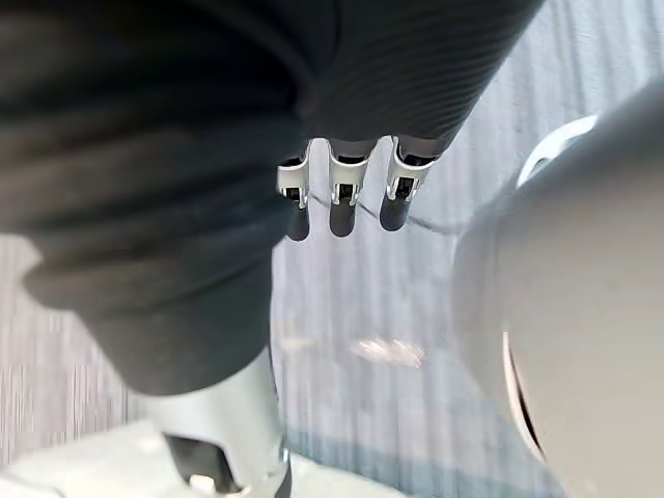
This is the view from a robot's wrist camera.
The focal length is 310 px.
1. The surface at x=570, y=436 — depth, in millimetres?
99
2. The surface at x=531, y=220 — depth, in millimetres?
110
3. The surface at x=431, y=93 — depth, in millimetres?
73
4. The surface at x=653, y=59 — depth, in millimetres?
413
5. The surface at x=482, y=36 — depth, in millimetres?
61
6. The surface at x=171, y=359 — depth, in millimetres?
62
